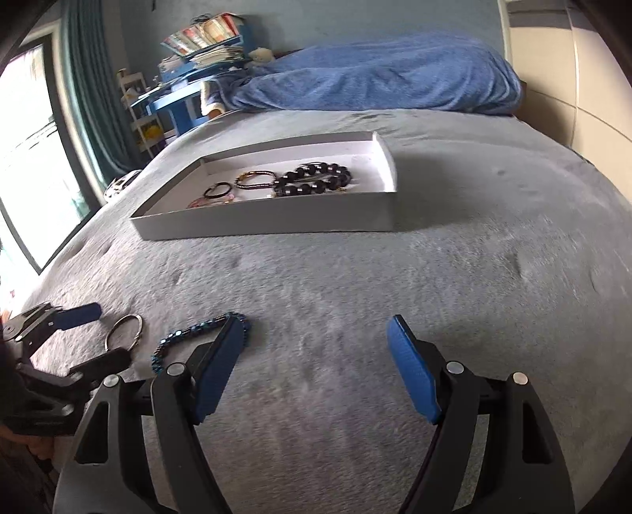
Between pixel (142, 254) and pixel (182, 105), which is at greater depth?

Pixel (182, 105) is further.

Distance of pixel (460, 280) from the lens?

0.145 m.

Could you work out the distance between pixel (353, 380) and pixel (503, 340)?

~0.093 m

Which one is farther, camera-wise: pixel (352, 305) or pixel (353, 380)?

Pixel (352, 305), by depth.

If you measured straight from pixel (182, 105) to pixel (204, 352) with a ruler, what would you get?

It comes to 2.182 m.

Please compare pixel (204, 352) and pixel (503, 340) and say which is nearer to the camera.

Pixel (204, 352) is closer.

